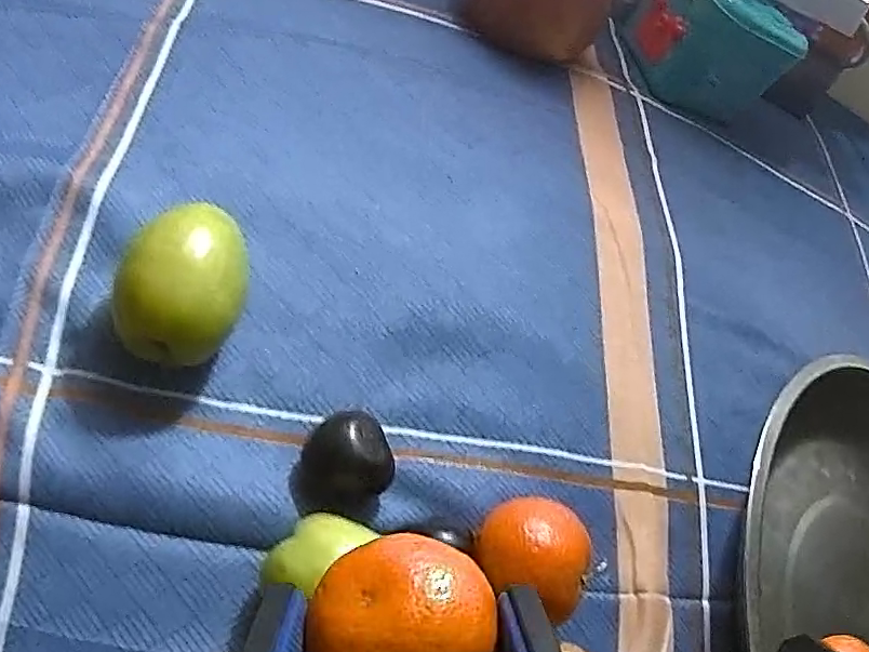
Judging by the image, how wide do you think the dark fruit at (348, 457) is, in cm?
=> About 2.6 centimetres.
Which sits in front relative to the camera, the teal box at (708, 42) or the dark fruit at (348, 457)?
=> The dark fruit.
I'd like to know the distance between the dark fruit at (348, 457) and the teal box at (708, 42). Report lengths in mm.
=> About 307 millimetres.
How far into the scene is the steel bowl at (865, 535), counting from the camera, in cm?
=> About 27.2 centimetres.
